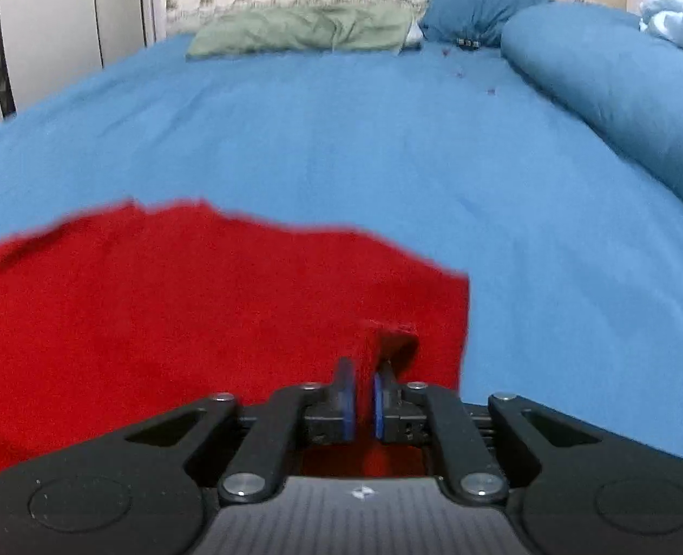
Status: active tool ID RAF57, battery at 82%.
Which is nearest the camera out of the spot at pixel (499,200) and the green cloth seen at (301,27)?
The spot at pixel (499,200).
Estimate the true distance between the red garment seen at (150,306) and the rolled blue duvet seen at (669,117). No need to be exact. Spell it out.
Fifty-one centimetres.
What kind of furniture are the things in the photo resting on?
A bed
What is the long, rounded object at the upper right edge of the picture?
A blue bolster or rolled bedding
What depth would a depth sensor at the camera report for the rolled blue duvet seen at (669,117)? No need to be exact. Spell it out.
Thirty-one centimetres.
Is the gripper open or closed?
Nearly closed, pinching fabric
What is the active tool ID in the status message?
The active tool ID is RAF57.
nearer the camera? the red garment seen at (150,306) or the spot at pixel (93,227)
The red garment seen at (150,306).
